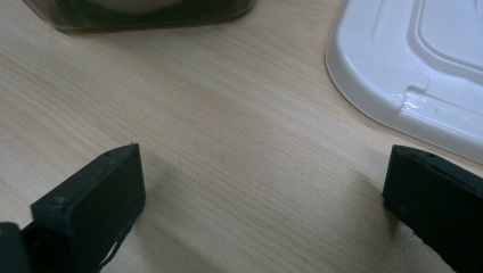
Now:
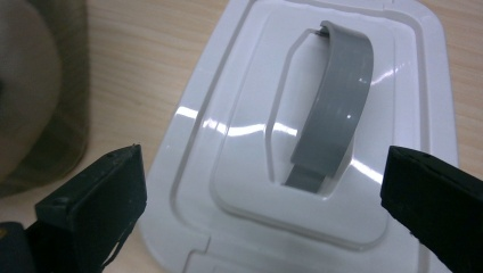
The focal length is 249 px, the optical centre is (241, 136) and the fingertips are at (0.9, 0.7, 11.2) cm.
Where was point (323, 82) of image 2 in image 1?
out of view
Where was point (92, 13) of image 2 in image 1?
out of view
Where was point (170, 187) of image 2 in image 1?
[370, 26]
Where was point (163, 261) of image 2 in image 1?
[378, 90]
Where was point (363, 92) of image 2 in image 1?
out of view
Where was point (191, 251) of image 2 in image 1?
[410, 87]
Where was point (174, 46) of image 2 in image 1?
out of view
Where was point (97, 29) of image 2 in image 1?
out of view
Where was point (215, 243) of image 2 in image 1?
[435, 86]
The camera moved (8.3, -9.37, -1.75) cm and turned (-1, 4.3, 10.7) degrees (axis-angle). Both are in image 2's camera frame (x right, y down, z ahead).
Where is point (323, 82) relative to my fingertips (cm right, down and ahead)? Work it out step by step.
In image 1: out of view, so can't triangulate
Estimated depth ~ 12.7 cm
Right of the camera = (x - centre x) * depth / focal length = (323 - 241) * 12.7 / 249 = 4.2 cm
Down from the camera = (y - centre y) * depth / focal length = (82 - 136) * 12.7 / 249 = -2.8 cm
From the fingertips = (right, down, depth) - fingertips = (4.2, -2.8, 12.7) - (0.9, 0.7, 11.2) = (3.3, -3.5, 1.5) cm
Would the fingertips close on that exact spot? no
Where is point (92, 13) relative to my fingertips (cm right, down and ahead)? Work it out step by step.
In image 1: out of view, so can't triangulate
Estimated depth ~ 22.2 cm
Right of the camera ~ -13.4 cm
Down from the camera ~ -11.2 cm
From the fingertips = (right, down, depth) - fingertips = (-13.4, -11.2, 22.2) - (0.9, 0.7, 11.2) = (-14.3, -11.9, 11.0) cm
Would the fingertips close on that exact spot? no
